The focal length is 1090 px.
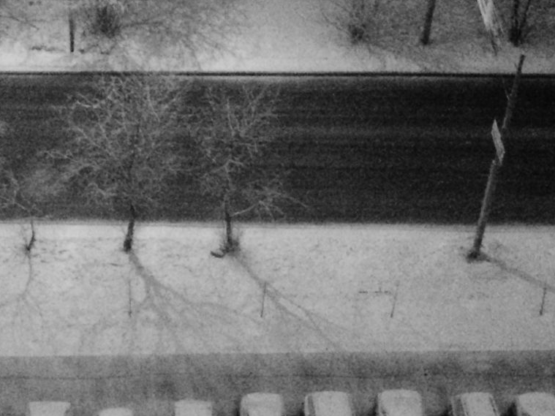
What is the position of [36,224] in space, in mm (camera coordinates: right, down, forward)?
(-6363, 443, 28754)

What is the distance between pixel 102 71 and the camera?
109ft

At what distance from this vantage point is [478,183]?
102ft

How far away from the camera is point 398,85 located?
112ft

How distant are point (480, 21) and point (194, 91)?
1016 centimetres

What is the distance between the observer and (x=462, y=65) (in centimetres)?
3469

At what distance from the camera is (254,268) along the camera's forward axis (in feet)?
92.0

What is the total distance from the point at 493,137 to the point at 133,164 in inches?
343

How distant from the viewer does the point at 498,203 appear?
30.5m

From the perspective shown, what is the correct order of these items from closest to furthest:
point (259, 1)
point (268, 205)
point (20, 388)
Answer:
point (20, 388)
point (268, 205)
point (259, 1)

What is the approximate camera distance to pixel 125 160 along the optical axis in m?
26.7

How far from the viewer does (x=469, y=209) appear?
30215mm

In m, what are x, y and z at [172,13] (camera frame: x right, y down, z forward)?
(-3.43, -6.33, 35.18)

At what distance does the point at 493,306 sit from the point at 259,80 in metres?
10.8

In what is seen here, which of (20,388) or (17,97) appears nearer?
(20,388)

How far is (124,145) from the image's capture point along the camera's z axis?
26926 mm

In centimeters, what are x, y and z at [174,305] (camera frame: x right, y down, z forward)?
(-255, 243, 2701)

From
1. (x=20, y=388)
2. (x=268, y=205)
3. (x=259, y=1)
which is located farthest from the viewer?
(x=259, y=1)

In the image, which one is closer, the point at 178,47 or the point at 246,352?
the point at 246,352

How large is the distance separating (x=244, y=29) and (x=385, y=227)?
9267 mm

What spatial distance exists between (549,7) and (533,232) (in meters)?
10.7

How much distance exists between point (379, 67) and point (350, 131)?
3220 mm

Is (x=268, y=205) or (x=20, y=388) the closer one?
(x=20, y=388)
